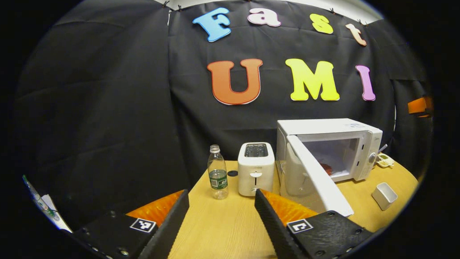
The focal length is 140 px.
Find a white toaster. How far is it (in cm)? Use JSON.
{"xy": [255, 168], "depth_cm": 39.3}
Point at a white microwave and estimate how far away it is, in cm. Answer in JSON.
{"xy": [346, 130], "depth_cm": 34.0}
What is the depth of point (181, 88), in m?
0.726
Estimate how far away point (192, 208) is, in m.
0.372
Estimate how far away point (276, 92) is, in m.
0.710
